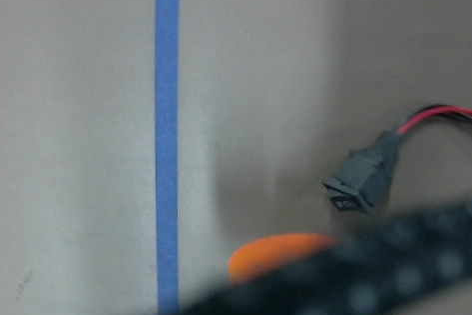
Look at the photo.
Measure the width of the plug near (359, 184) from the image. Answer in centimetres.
around 2.2 centimetres
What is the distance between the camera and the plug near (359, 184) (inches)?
around 7.4 inches
